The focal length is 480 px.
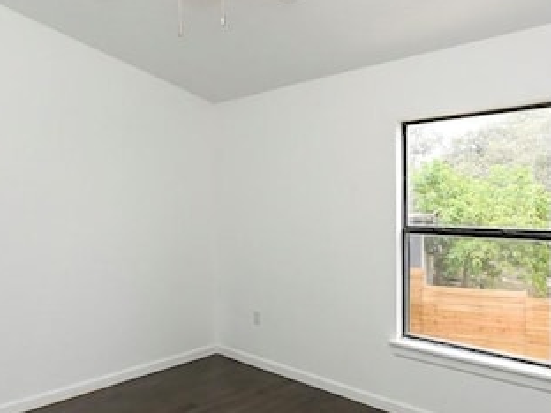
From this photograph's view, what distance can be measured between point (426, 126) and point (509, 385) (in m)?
1.69

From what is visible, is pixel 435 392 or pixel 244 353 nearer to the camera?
pixel 435 392

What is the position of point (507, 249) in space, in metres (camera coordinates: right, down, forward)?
(1.39, 0.26, 3.03)

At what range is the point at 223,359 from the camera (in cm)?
447

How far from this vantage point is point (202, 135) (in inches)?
178

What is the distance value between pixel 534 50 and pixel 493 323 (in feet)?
5.38

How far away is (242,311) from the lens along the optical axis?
443cm

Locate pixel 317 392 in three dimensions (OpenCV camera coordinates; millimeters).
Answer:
(298, 1439, 3740)

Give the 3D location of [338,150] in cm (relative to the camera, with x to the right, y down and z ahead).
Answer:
(46, -43, 370)

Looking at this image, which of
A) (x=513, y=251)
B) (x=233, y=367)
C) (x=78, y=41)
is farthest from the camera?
(x=233, y=367)

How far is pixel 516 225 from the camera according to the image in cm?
299

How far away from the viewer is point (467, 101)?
307cm

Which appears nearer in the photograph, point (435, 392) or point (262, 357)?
point (435, 392)

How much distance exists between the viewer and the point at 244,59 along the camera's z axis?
11.8ft

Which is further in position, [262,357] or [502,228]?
[262,357]

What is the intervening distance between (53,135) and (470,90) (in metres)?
2.88

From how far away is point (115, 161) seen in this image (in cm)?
381

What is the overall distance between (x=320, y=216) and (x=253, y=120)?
3.67 ft

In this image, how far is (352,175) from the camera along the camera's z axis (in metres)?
3.62

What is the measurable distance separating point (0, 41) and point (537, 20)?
3352 mm

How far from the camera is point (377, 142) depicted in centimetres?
348

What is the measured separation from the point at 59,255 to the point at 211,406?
5.18ft

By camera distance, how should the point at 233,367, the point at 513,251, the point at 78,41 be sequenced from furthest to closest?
the point at 233,367, the point at 78,41, the point at 513,251
